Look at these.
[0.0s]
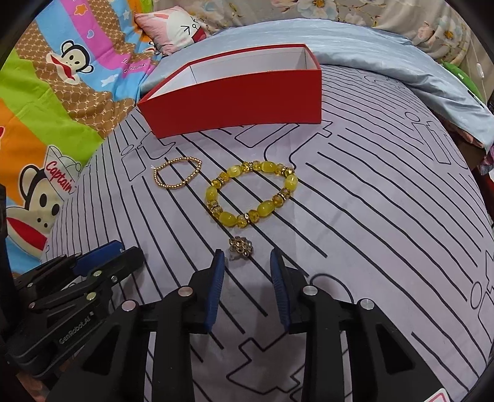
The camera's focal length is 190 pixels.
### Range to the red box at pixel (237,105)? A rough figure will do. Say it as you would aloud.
one hundred eighty-nine millimetres

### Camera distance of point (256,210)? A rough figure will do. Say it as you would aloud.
one hundred forty-six millimetres

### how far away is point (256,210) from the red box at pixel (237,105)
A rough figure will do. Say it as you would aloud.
one hundred twenty-three millimetres

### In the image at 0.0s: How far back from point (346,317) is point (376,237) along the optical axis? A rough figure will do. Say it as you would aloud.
fifty-four millimetres

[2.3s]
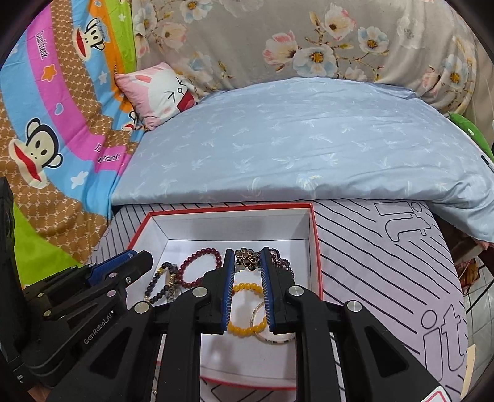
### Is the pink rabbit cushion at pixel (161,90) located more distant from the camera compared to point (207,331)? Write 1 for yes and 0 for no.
1

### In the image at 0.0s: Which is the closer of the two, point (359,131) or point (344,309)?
point (344,309)

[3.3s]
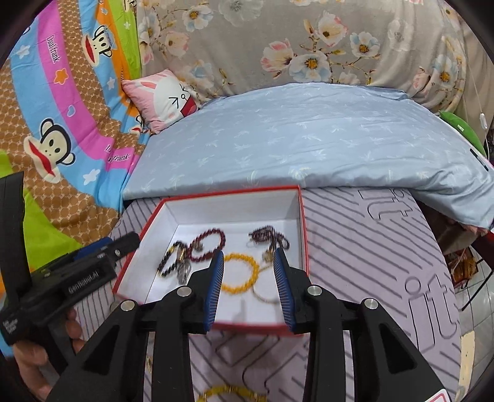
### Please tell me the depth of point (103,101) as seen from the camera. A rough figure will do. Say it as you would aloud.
five hundred fourteen millimetres

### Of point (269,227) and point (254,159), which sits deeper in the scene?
point (254,159)

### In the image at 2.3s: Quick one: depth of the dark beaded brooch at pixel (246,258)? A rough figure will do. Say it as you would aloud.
one hundred thirty millimetres

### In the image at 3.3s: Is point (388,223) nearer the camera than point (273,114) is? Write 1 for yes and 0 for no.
1

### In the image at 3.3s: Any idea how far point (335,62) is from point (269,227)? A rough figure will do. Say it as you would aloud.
nine hundred seventy-three millimetres

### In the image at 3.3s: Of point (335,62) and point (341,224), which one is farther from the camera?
point (335,62)

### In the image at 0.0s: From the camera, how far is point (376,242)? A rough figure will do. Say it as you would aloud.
one hundred fourteen millimetres

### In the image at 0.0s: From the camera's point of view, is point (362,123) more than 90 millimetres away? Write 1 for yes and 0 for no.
1

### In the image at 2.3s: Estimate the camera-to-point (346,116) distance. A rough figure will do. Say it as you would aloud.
four hundred forty-three millimetres

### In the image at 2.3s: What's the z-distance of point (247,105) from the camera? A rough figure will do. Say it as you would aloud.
six hundred fifty-seven millimetres

